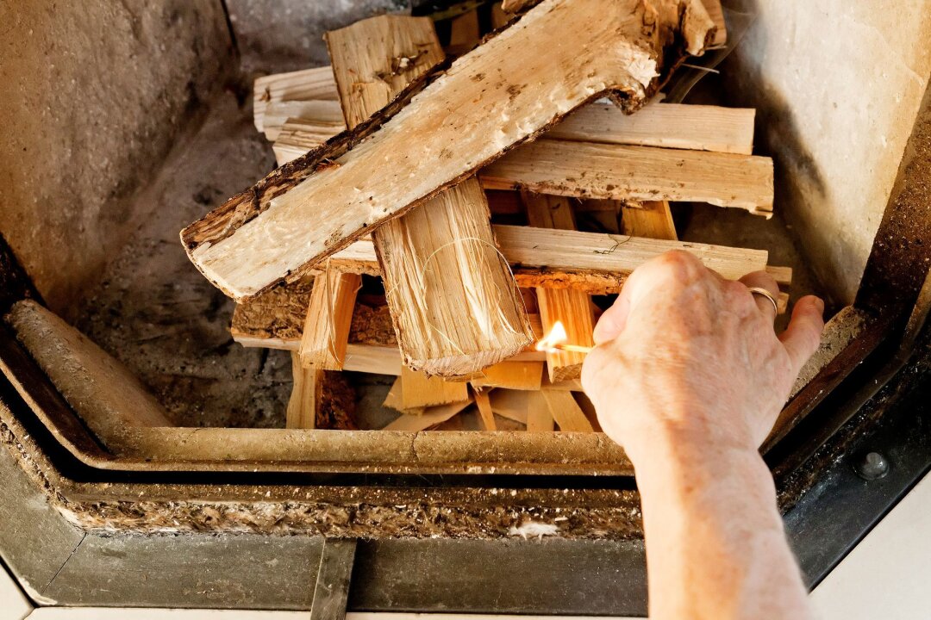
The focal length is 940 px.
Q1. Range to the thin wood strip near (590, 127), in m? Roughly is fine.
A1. 0.51m

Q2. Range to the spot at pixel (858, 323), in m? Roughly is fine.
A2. 0.46m

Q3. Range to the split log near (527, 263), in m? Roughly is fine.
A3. 0.48m

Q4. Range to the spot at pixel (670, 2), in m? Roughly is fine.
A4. 0.48m

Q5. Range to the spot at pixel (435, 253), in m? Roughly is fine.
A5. 0.46m

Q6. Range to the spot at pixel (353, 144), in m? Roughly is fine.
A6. 0.46m

